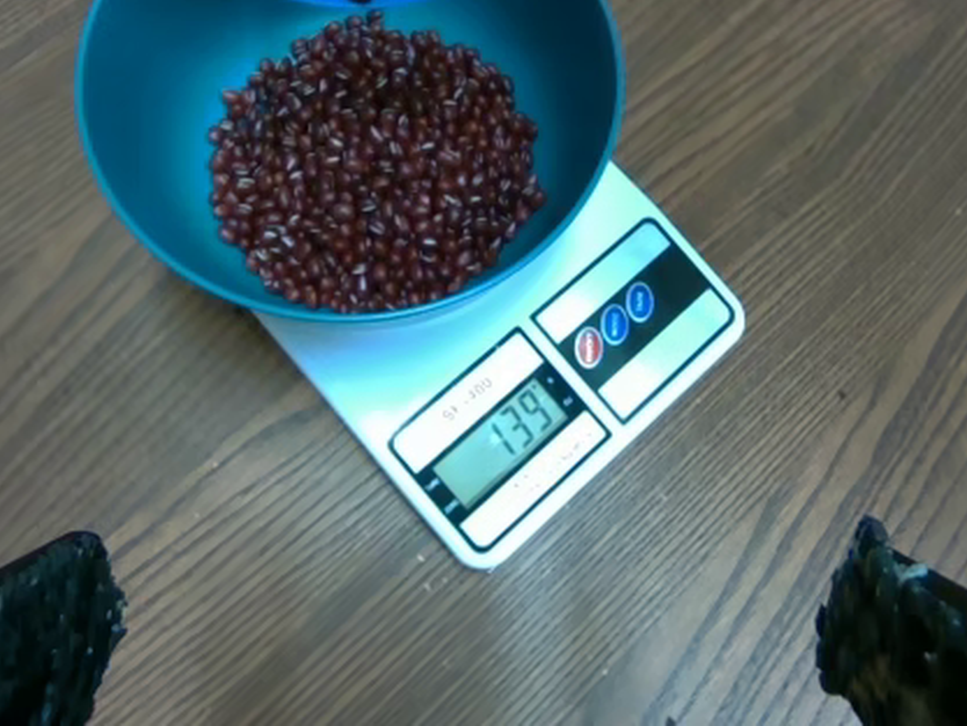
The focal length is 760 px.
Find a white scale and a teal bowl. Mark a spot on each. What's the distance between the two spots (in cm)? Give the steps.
White scale: at (495, 393), depth ≈ 28.9 cm
Teal bowl: at (186, 22), depth ≈ 26.7 cm
Difference across the image ≈ 17.4 cm
Depth difference = 28.9 - 26.7 = 2.2 cm
Total distance = √(difference across the image² + depth difference²) = √(17.4² + 2.2²) = 17.5 cm
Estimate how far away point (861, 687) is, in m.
0.092
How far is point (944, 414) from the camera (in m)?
0.317
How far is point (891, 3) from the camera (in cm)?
37.7
